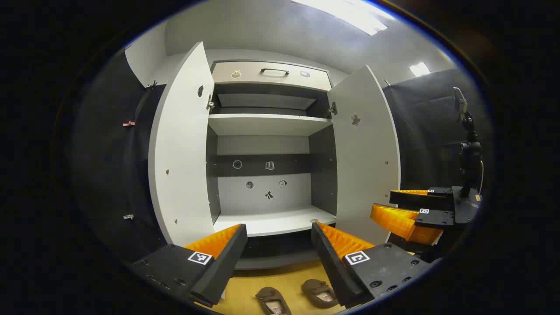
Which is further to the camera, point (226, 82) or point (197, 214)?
point (226, 82)

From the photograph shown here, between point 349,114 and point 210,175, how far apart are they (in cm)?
59.3

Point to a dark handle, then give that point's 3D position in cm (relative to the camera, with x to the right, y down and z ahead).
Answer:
[286,72], at (3.1, -43.0, 49.2)

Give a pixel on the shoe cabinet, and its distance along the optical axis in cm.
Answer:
(271, 223), 52.9 cm

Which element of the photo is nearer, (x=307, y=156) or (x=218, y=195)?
(x=218, y=195)

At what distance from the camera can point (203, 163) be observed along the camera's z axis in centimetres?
38.8

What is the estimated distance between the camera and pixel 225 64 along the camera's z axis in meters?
0.445

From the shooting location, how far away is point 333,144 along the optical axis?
54.2 centimetres

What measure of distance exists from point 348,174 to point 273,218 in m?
0.385

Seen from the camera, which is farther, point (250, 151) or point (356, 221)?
point (250, 151)

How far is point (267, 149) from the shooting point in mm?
743

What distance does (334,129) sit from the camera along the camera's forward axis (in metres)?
0.516

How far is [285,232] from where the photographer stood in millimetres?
458

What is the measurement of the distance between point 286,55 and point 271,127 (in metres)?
2.107

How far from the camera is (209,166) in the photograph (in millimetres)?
515

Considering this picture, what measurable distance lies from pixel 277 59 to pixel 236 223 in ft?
7.896

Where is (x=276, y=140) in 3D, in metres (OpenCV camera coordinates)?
(-0.018, -0.125, 0.756)

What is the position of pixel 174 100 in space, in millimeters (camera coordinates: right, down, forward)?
(-193, -126, 181)

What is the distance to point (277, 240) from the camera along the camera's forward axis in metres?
0.633
